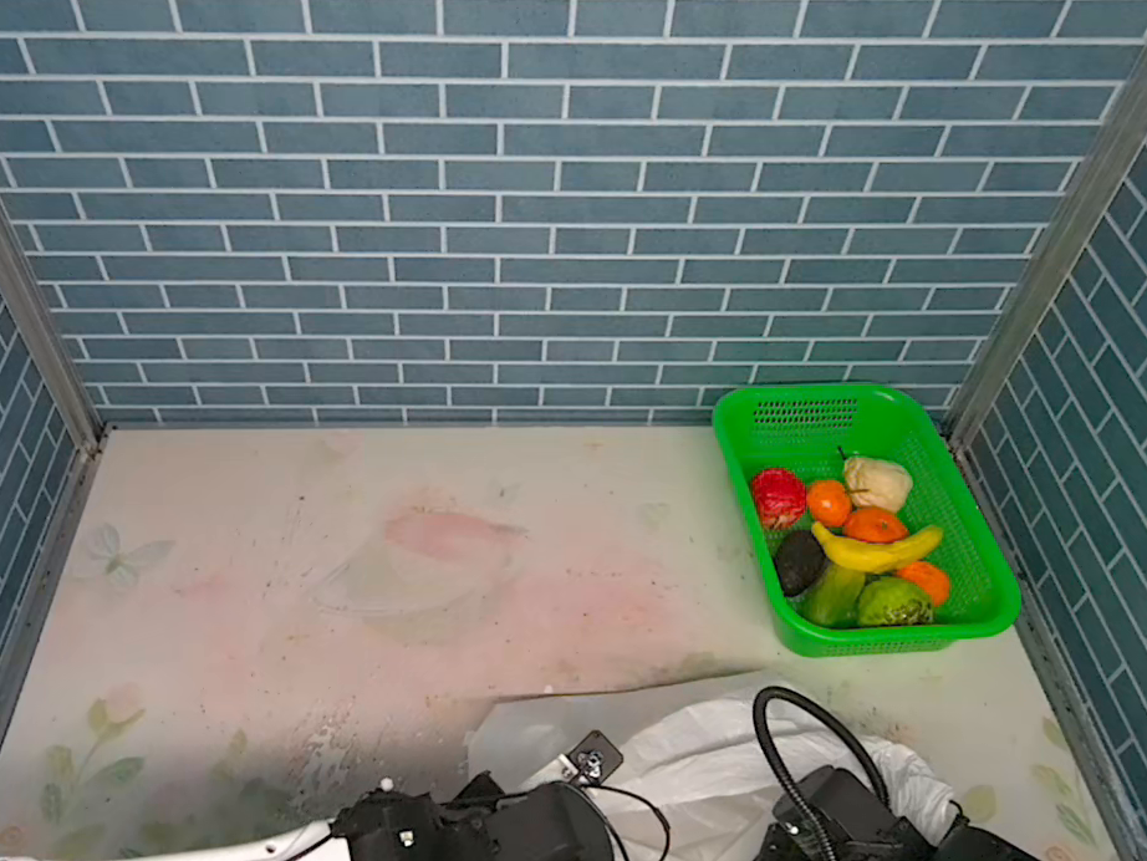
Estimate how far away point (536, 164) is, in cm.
98.4
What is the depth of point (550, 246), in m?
1.071
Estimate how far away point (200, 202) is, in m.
1.021
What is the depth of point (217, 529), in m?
1.136
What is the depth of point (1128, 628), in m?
0.955
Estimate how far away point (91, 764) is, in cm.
93.3
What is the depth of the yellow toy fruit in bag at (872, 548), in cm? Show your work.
Physical size: about 12.4 cm
Opposite edges: (818, 546), (926, 551)
Size in the image = sqrt((926 - 818)^2 + (551 - 546)^2) = 108 px
Focal length: about 920 px
Depth = focal length * physical size / size in the image = 920 * 12.4 / 108 = 105.6 cm
